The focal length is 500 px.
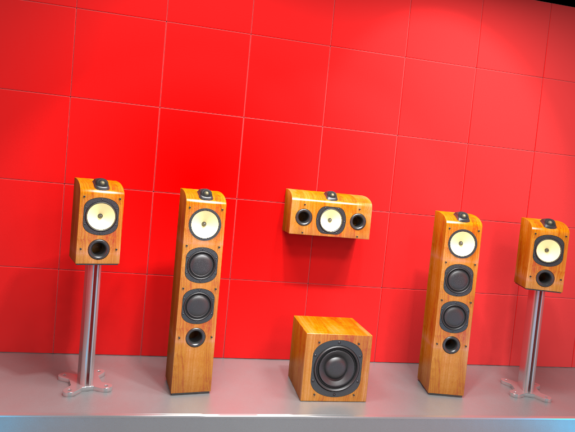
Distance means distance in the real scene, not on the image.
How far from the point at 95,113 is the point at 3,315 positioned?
127cm

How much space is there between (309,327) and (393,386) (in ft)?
2.23

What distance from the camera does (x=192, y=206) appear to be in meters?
2.47

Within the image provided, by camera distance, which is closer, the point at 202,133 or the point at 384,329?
the point at 202,133

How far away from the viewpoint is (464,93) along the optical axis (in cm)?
329

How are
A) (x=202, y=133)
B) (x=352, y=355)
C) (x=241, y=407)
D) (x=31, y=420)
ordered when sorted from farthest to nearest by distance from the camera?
(x=202, y=133), (x=352, y=355), (x=241, y=407), (x=31, y=420)

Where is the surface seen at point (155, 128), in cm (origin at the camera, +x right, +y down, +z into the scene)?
(-78, -52, 295)

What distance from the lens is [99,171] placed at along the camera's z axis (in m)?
2.91

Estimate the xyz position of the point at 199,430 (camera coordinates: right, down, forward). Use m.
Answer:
(-0.41, 1.00, 2.32)

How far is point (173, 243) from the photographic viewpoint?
9.89 ft

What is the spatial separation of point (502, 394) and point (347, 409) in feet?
3.46

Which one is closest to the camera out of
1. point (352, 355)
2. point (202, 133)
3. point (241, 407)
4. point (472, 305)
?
point (241, 407)

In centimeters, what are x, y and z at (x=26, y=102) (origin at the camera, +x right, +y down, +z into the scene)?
(-147, -64, 281)

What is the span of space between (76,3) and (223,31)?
834 mm

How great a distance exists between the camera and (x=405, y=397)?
9.07 ft

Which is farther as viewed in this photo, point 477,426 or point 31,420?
point 477,426

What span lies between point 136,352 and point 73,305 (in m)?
0.47

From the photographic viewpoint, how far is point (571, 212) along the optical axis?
3498mm

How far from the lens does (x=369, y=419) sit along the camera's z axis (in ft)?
8.10

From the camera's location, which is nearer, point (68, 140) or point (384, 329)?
point (68, 140)

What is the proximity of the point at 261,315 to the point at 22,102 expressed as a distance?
187cm

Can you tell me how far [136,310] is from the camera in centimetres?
300

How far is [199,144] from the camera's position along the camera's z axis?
3.00m
